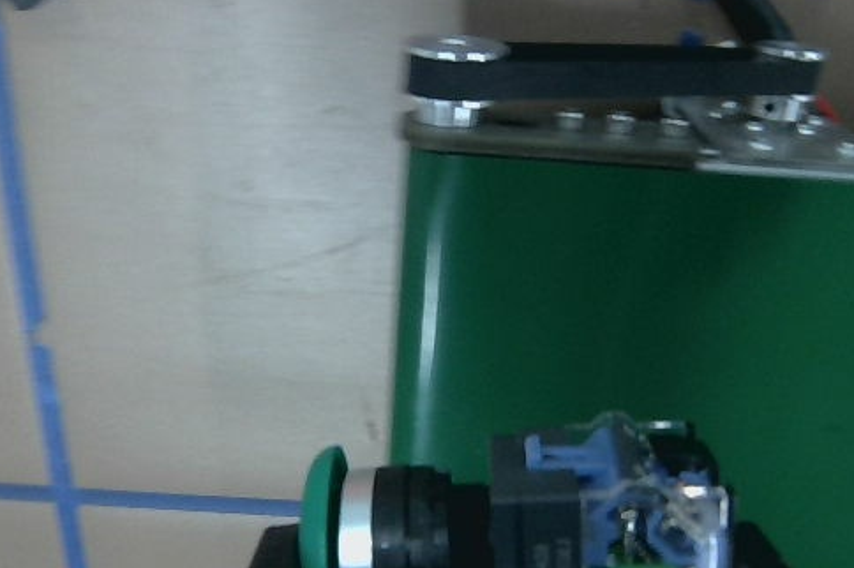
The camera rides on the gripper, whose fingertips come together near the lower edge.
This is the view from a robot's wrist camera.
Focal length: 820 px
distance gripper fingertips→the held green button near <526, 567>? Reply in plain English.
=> Straight-line range from the fingertips to the held green button near <526, 567>: 31 millimetres.
